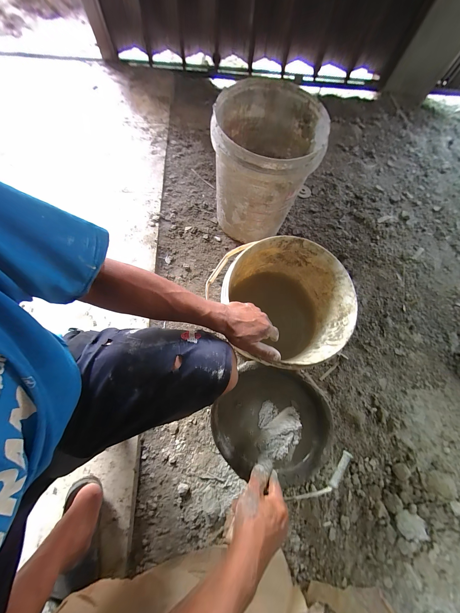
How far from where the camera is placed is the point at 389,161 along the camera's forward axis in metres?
1.05

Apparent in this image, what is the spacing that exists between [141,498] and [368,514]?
25.90 inches

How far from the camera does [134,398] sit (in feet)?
1.13

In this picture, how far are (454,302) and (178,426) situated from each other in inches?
43.95

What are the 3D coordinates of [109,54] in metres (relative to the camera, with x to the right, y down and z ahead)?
(-0.501, -1.050, 0.888)

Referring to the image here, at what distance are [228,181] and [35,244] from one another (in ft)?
1.77

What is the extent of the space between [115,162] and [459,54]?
5.595 feet

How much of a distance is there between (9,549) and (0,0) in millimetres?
2326

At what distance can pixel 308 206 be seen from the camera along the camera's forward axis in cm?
93.9

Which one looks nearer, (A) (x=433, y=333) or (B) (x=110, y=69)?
(A) (x=433, y=333)

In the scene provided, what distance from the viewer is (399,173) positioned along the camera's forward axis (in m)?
1.02

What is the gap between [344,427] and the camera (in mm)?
690

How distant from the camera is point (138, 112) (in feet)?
3.04

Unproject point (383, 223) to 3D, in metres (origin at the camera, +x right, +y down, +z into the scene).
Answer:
(0.670, -0.363, 0.935)

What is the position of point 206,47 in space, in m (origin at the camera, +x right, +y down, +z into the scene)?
(-0.099, -1.110, 0.914)

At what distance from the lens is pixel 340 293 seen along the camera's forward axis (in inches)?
21.18

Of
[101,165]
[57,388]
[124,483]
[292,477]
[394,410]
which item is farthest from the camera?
[101,165]

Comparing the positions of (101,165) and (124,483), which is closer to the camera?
(124,483)

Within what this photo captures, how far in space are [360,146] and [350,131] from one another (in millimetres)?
89

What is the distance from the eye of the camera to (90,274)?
269mm

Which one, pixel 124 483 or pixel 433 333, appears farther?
pixel 433 333

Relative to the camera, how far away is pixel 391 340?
2.588 feet

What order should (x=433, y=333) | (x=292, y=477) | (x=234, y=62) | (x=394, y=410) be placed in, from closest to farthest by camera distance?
(x=292, y=477)
(x=394, y=410)
(x=433, y=333)
(x=234, y=62)
